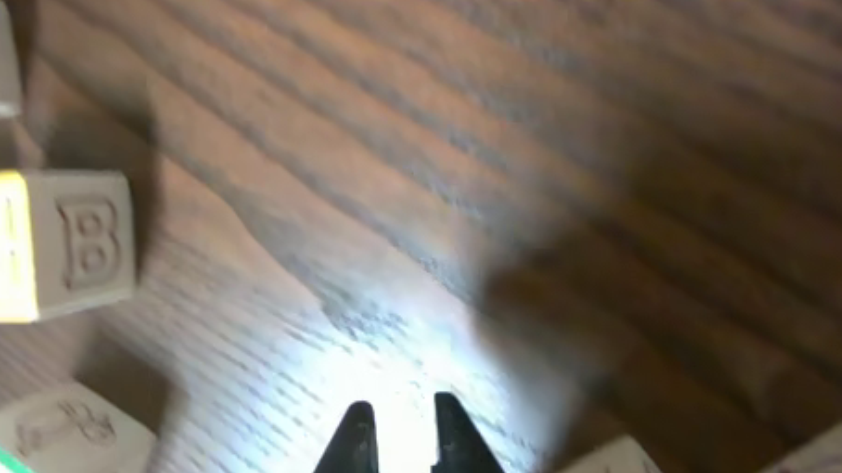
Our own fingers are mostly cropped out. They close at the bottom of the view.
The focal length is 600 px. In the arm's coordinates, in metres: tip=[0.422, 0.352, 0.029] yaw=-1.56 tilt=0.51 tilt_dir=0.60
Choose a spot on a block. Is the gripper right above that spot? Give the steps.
Block: pixel (47, 464)
Spot straight below the gripper: (433, 393)
Offset right in the picture ≈ -0.078 m
Offset up in the picture ≈ -0.016 m
Picture right, in the arm's axes = (cos(yaw), sin(yaw)) = (cos(-1.56), sin(-1.56)) = (0.011, -1.000)
Picture up, in the arm's axes = (-sin(yaw), cos(yaw)) = (1.000, 0.011)
Move = offset right * picture right + offset up * picture up = -0.078 * (0.011, -1.000) + (-0.016) * (1.000, 0.011) = (-0.017, 0.078) m
Target = tip + move = (0.422, 0.352) + (-0.017, 0.078) = (0.405, 0.430) m
Distance to move = sqrt((-0.017)^2 + 0.078^2) = 0.080 m
Lined up (within 0.02 m)? 0.080 >= 0.02, so no
